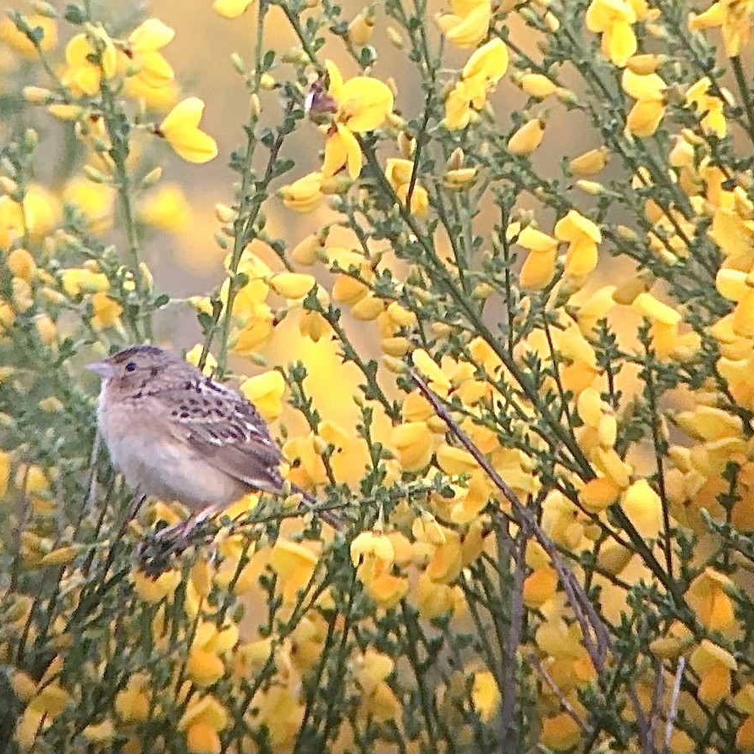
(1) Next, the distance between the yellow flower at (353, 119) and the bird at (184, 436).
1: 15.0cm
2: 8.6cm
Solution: 1
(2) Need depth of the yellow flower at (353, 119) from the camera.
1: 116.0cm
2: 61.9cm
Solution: 2
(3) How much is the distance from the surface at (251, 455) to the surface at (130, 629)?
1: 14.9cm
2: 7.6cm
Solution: 2
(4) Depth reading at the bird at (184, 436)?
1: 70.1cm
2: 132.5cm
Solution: 1
